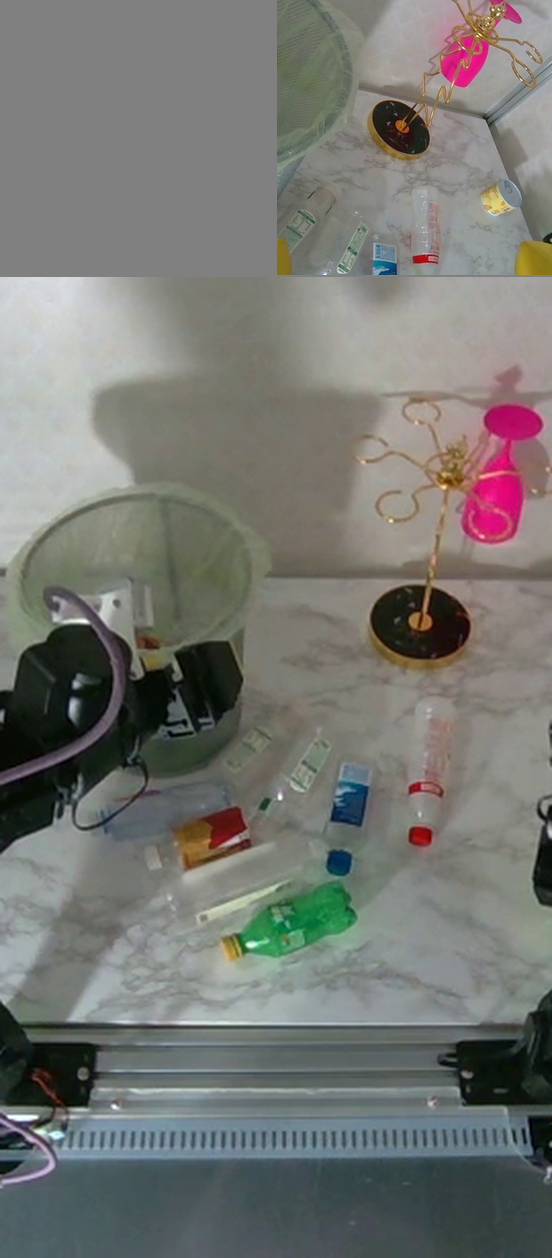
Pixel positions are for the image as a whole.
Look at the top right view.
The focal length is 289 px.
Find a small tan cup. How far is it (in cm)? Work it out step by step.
Pixel: (500, 198)
Endpoints: (482, 206), (518, 189)
Size in the image = √((518 − 482)² + (206 − 189)²) = 40 px
True size ≈ 9.6 cm
Depth = focal length × true size ÷ size in the image = 289 × 9.6 ÷ 40 = 69.4 cm
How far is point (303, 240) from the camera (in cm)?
39.3
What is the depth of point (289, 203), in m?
0.467
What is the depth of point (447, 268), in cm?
55.6
